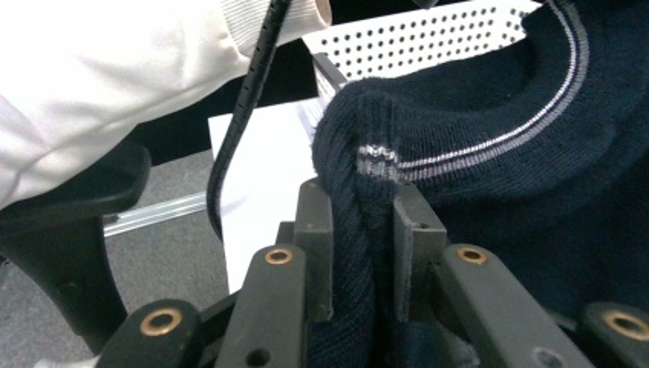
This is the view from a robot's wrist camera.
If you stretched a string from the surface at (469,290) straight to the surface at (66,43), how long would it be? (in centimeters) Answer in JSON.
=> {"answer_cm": 23.9}
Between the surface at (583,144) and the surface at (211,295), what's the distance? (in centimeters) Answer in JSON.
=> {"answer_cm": 101.6}
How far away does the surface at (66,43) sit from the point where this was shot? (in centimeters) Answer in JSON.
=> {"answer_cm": 19.0}
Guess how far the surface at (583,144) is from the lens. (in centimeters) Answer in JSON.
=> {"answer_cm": 12.3}
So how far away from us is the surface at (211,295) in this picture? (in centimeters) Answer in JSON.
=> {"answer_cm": 97.8}
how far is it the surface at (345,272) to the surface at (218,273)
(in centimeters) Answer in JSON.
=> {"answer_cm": 103.1}
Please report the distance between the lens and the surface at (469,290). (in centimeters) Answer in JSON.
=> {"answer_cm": 6.1}
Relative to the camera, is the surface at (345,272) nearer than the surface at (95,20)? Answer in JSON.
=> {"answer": true}
